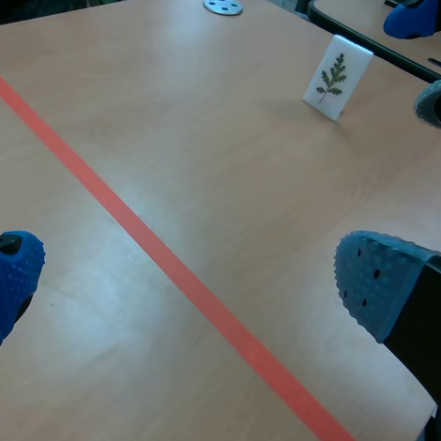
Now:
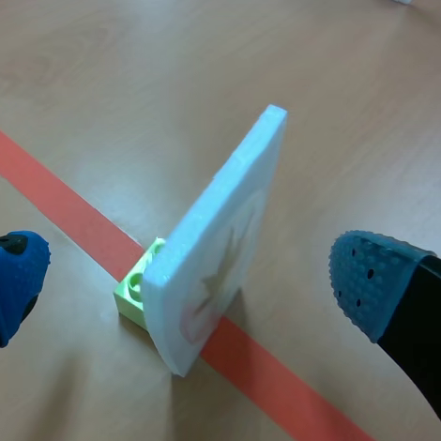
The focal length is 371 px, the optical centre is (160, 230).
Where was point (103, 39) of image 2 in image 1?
[147, 117]
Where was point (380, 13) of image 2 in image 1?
[314, 125]
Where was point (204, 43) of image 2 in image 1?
[204, 128]
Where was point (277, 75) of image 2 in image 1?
[242, 153]
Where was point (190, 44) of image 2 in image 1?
[197, 127]
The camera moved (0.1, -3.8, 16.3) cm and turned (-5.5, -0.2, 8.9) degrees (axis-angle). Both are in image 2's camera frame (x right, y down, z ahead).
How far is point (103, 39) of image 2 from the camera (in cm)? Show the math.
Same point in image 1: (147, 117)
Lens distortion: small
Corrected for the turn = (147, 117) rotated by (5.5, 0.2, -8.9) degrees = (127, 80)
Disparity in y = 80 - 39 = 41 px
Pixels from centre = 80 - 230 = -150 px
Depth = (focal length × move down - pixels from centre × move ahead) / disparity = (371 × (-3.8) - (-150) × 16.3) / 41 = (-1409.8 - (-2445)) / 41 = 1035.2 / 41 = 25.2 cm
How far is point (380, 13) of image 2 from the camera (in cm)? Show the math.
Same point in image 1: (314, 125)
Lens distortion: small
Corrected for the turn = (314, 125) rotated by (5.5, 0.2, -8.9) degrees = (299, 61)
Disparity in x = 299 - 380 = -81 px
Pixels from centre = 299 - 160 = 139 px
Depth = (focal length × move right - pixels from centre × move ahead) / disparity = (371 × 0.1 - 139 × 16.3) / (-81) = (37.1 - 2265.7) / (-81) = -2228.6 / (-81) = 27.5 cm
